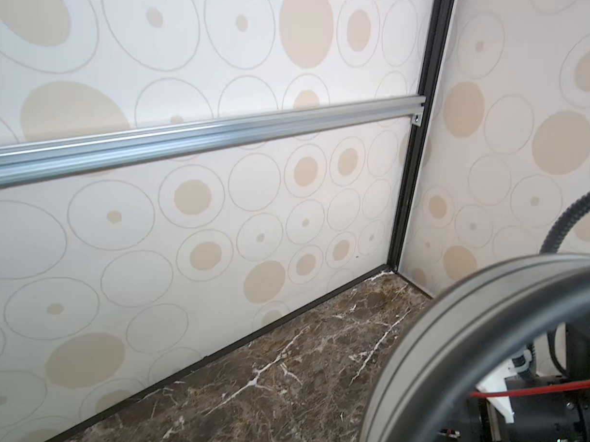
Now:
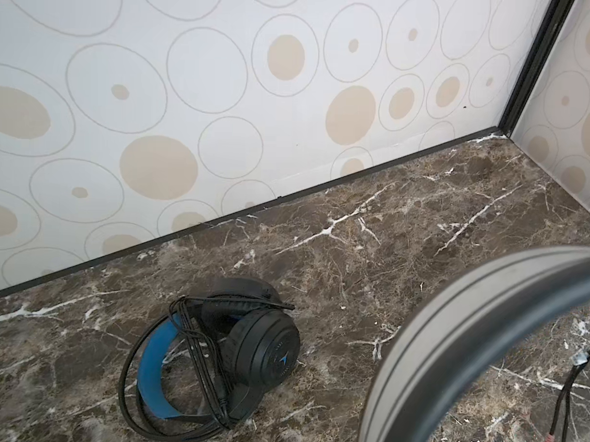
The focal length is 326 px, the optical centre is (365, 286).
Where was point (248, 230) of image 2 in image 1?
[176, 397]
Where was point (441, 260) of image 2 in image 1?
[356, 387]
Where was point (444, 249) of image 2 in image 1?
[357, 377]
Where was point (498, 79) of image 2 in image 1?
[378, 234]
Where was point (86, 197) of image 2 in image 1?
[5, 403]
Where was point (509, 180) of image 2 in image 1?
[400, 307]
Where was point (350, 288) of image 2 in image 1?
[278, 433]
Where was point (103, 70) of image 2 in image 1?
[41, 296]
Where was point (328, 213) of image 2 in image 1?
[253, 365]
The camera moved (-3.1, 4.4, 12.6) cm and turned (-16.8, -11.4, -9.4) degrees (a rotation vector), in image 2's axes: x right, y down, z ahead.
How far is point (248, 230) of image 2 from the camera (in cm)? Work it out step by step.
Same point in image 1: (176, 397)
Lens distortion: small, but non-square pixels can throw off triangulation
Depth ≈ 57.7 cm
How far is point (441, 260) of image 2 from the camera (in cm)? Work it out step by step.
Same point in image 1: (356, 387)
Lens distortion: small, but non-square pixels can throw off triangulation
Depth ≈ 57.3 cm
